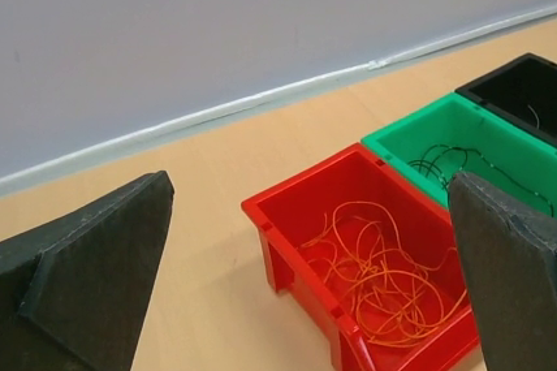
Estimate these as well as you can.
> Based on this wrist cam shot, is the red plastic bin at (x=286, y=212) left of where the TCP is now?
Yes
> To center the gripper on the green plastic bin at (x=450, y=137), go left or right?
right
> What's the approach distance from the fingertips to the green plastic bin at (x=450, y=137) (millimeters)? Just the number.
231
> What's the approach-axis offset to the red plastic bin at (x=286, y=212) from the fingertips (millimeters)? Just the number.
130
